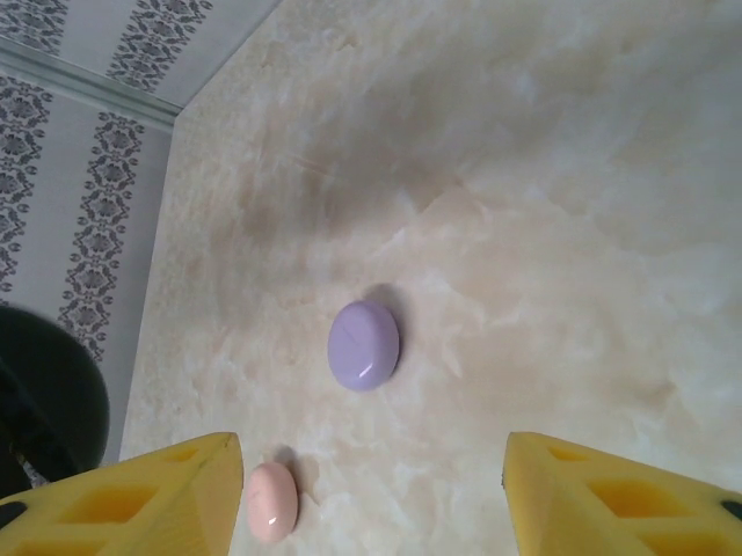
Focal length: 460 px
### From the camera's view, is the gripper positioned to the right of the pink case near (273, 502)? Write 1 for yes and 0 for no.
1

### Given the pink case near (273, 502), is the purple case near (362, 343) down or up from it in the picture?
Up.

### So if the arm pushes the gripper 80 millimeters forward, do the fingertips end up past the purple case near (362, 343) or not? Write 1 for yes and 0 for no.
0

